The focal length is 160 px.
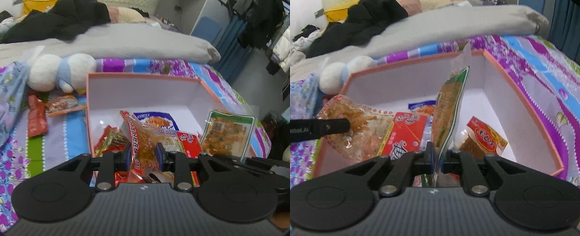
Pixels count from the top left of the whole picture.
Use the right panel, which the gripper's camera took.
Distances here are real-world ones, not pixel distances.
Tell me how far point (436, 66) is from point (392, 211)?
33.4 centimetres

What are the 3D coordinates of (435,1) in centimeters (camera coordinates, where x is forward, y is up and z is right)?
(85.9, 80.8, 0.2)

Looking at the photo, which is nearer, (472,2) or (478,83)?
(478,83)

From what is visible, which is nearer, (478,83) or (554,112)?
(554,112)

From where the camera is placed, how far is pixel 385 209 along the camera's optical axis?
0.150 ft

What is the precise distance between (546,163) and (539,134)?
0.042 m

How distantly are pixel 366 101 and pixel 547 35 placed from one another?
238.9 cm

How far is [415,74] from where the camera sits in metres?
0.352

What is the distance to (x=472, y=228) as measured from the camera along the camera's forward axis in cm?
3.8

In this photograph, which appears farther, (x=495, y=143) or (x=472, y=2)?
(x=472, y=2)

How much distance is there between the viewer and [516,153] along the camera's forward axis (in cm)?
25.9

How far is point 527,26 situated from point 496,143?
2.404 ft

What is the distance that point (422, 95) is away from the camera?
40.2cm

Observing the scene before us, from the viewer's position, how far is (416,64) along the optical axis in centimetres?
33.4

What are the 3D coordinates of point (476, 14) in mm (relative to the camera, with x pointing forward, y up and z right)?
(633, 512, 207)

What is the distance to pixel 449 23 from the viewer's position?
58.5 centimetres

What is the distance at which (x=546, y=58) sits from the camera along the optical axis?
1.591 feet

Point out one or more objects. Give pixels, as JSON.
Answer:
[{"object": "green-edged packet", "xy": [449, 106]}]
